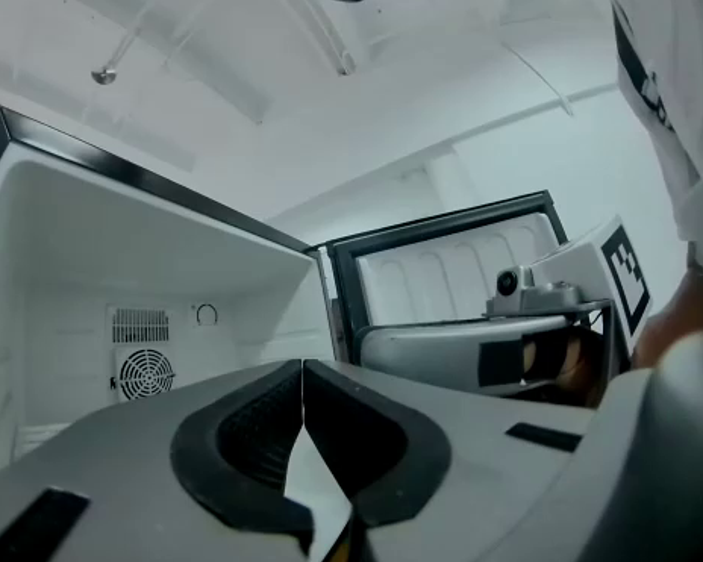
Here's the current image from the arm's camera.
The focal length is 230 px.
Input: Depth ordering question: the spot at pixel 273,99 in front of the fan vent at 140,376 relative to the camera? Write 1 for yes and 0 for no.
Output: 0
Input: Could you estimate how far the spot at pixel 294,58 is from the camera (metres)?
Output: about 2.05m
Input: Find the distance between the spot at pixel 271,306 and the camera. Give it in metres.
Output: about 0.40m
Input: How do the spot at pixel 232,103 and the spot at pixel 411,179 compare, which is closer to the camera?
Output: the spot at pixel 232,103
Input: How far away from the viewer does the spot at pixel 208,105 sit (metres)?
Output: about 2.25m
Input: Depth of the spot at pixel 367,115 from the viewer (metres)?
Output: about 2.25m
